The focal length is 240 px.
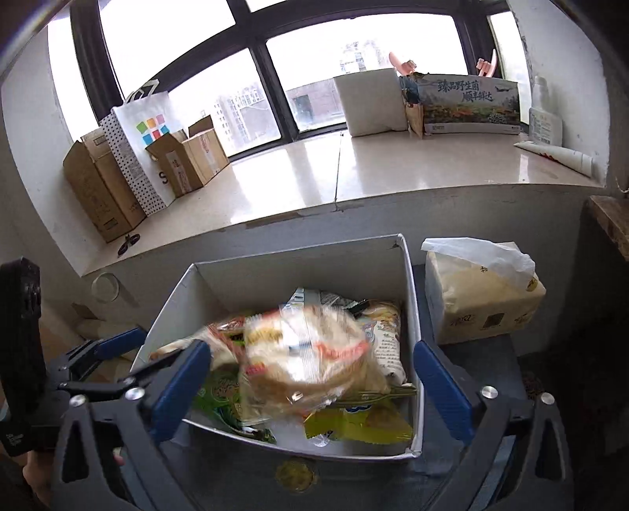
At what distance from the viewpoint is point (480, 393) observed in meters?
0.06

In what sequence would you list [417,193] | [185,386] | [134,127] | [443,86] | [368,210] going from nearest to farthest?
[185,386] → [417,193] → [368,210] → [443,86] → [134,127]

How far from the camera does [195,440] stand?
241mm

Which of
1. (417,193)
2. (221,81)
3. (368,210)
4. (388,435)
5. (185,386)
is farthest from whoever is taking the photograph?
(221,81)

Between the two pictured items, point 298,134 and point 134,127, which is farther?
point 298,134

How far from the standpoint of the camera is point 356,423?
0.541 ft

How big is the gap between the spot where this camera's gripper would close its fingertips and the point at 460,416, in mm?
87

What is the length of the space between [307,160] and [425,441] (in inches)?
21.62

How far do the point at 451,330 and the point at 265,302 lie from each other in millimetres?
248

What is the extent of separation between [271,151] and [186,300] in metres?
0.61

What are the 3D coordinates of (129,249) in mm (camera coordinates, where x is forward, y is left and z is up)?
(492, 463, 59)

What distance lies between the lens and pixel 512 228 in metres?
0.28

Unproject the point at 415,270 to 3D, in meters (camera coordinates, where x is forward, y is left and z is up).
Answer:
(0.351, -0.164, 0.003)

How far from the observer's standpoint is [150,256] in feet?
1.42

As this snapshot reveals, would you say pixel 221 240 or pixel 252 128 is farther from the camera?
pixel 252 128

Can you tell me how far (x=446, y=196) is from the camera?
0.894ft

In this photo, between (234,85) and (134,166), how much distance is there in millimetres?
445

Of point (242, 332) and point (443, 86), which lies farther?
point (443, 86)

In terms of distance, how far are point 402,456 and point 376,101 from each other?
2.182ft

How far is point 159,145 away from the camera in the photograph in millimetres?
549

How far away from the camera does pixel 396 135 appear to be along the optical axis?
50.1 cm

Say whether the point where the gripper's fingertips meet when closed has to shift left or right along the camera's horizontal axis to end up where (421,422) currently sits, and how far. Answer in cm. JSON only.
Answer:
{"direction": "right", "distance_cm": 6.3}

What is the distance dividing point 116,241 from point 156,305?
12.78 inches

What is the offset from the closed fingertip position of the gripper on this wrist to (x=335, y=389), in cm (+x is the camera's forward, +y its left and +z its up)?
(0.7, -1.4, -3.5)

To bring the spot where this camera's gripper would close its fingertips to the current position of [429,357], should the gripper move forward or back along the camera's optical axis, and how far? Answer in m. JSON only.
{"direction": "back", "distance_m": 0.040}

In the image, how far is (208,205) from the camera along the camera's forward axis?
0.48 meters

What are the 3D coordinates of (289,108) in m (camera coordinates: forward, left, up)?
(0.687, 0.069, 0.557)
